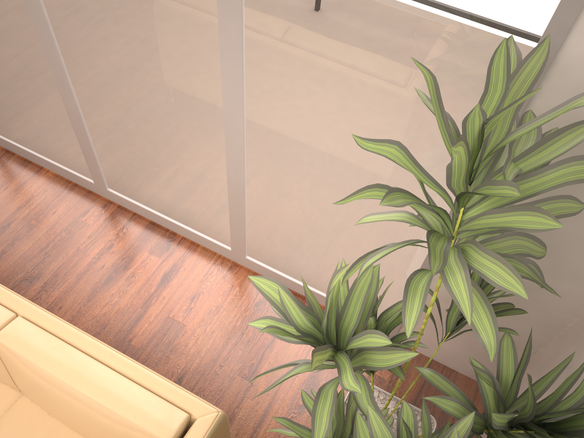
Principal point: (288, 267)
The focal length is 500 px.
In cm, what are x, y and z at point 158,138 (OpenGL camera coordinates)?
(-65, 65, -252)

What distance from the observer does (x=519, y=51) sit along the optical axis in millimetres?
1185

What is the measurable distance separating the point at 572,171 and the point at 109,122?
7.31 ft

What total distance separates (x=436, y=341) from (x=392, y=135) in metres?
1.31

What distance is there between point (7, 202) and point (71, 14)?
1.56m

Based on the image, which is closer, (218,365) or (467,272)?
(467,272)

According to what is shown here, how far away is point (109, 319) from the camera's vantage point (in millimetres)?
2848

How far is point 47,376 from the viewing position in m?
1.82

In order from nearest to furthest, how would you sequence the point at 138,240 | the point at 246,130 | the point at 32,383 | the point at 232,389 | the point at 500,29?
1. the point at 500,29
2. the point at 32,383
3. the point at 246,130
4. the point at 232,389
5. the point at 138,240

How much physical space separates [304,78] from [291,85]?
7 centimetres

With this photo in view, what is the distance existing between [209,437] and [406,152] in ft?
3.90

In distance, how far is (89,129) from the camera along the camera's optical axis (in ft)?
9.08

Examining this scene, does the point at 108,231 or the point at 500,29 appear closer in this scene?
the point at 500,29

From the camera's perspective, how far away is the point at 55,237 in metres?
3.12

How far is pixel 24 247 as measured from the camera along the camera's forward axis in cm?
307

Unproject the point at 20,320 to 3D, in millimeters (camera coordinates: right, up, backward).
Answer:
(-1028, -203, -1931)

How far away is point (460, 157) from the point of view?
1.05 m

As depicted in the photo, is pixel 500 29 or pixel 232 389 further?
pixel 232 389

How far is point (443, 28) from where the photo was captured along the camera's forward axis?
56.6 inches

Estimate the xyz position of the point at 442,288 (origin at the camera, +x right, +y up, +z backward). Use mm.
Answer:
(713, -97, -2331)

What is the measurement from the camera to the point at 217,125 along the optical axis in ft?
7.30

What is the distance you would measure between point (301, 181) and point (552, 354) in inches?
51.7

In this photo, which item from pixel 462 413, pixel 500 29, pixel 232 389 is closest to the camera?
pixel 500 29
